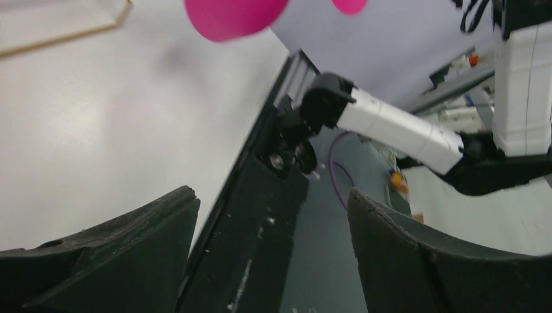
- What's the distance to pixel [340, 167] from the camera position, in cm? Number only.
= 65.4
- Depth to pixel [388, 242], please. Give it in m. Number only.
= 0.089
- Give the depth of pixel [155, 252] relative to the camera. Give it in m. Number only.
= 0.101
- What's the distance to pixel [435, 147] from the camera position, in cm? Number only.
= 42.3
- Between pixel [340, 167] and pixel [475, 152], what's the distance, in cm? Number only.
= 28.5
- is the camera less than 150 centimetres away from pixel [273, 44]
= yes
